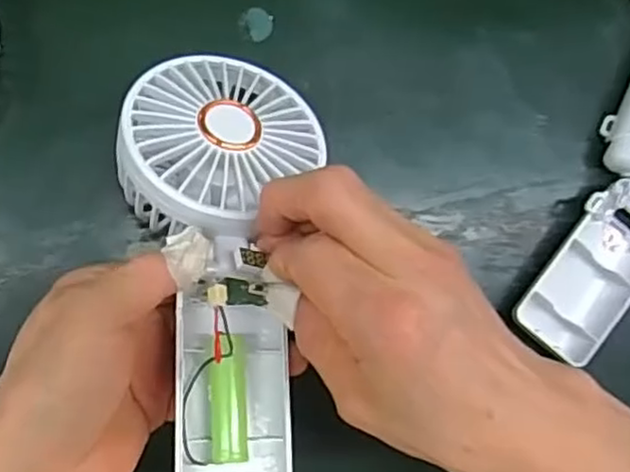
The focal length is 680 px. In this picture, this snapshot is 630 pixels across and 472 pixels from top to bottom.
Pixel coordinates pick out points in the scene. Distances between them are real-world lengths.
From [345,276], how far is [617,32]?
0.851ft

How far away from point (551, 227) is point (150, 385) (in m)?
0.237

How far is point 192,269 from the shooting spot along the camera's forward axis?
0.244 meters

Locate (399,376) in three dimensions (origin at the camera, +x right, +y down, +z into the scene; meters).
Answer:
(0.025, 0.043, 0.210)

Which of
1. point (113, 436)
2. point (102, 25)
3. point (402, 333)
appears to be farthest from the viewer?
point (102, 25)

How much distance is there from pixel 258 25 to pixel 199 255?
0.485 ft

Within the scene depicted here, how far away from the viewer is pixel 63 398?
204 mm

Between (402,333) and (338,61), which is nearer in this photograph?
(402,333)

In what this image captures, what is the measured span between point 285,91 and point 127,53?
0.083 meters

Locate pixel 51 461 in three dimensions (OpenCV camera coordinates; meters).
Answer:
(-0.085, 0.073, 0.207)

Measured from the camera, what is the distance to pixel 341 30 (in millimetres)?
351

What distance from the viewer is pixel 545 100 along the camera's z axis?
0.376m

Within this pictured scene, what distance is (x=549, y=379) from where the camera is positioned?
0.789 ft

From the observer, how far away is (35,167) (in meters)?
0.316

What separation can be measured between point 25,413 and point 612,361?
0.968 ft

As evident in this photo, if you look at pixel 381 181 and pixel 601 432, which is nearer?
pixel 601 432

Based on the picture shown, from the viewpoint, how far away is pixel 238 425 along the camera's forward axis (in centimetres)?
25.2

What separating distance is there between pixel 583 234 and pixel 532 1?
0.125 meters

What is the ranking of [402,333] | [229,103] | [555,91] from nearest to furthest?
1. [402,333]
2. [229,103]
3. [555,91]

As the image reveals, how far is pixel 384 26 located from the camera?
356 millimetres

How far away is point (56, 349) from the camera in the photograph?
8.22 inches

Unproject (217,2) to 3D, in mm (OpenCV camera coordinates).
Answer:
(-50, -117, 339)

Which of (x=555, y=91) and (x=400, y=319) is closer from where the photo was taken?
(x=400, y=319)
